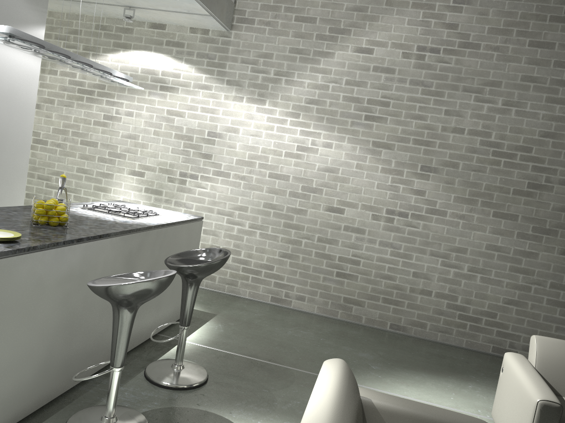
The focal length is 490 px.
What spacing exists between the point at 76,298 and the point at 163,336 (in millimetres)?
1382

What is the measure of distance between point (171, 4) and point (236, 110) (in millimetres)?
1296

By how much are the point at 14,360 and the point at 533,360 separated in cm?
323

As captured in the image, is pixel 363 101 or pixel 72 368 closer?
pixel 72 368

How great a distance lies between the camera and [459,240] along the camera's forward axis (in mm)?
5185

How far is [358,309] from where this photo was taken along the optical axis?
5451mm

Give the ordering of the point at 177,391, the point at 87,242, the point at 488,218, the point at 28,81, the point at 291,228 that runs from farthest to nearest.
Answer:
the point at 291,228 > the point at 488,218 > the point at 28,81 > the point at 177,391 > the point at 87,242

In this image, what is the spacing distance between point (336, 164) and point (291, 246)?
1.05 metres

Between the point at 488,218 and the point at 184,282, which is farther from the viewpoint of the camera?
the point at 488,218

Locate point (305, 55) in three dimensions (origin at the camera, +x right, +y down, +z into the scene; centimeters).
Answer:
(26, -172, 543)

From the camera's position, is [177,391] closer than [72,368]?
No

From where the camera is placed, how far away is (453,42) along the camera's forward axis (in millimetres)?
5097

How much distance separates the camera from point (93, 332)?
3.16m

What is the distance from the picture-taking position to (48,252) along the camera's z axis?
8.46 feet

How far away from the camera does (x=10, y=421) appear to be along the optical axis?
254 centimetres

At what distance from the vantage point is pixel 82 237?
2851 millimetres

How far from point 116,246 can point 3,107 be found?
7.55 feet

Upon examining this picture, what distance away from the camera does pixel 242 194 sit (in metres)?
5.67

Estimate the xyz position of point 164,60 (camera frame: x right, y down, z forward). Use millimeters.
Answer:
(-1389, -1777, 5783)

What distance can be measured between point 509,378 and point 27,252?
121 inches

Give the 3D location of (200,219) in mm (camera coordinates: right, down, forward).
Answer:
(-772, 76, 4655)

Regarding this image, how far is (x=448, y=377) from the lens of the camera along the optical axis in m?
4.33

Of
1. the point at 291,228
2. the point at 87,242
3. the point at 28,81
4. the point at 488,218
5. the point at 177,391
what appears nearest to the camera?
the point at 87,242
